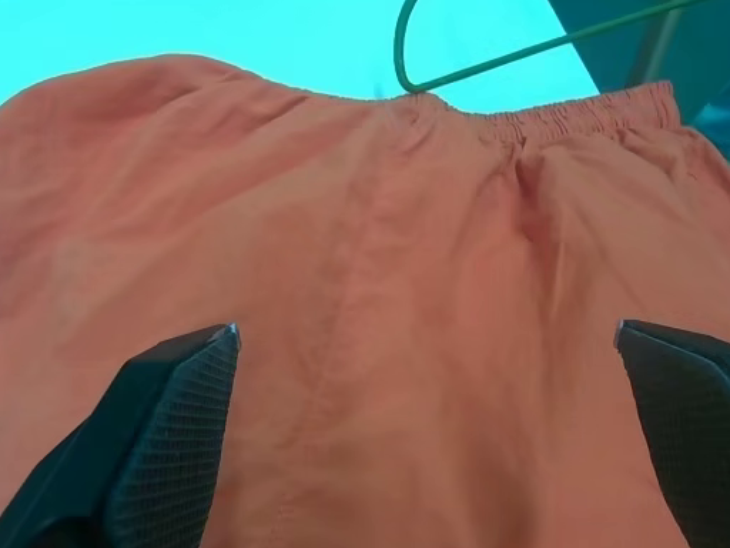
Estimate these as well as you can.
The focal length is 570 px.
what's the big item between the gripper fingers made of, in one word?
fabric
Pixel column 412, row 129 and pixel column 504, row 0: which of them is farther from the lens?
Pixel column 504, row 0.
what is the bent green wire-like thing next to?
it's next to the top edge of the orange garment.
Give the depth of pixel column 513, row 514 relative to the camera.
~14.4 centimeters.
Check if pixel column 458, row 475 is closer to camera than pixel column 485, row 196. True or false?
True.
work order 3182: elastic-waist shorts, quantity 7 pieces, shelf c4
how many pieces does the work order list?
7 pieces
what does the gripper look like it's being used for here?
it seems to be handling a piece of clothing, maybe to hang or fold it.
the depth at the fabric at column 399, row 304?
~18.1 centimeters.
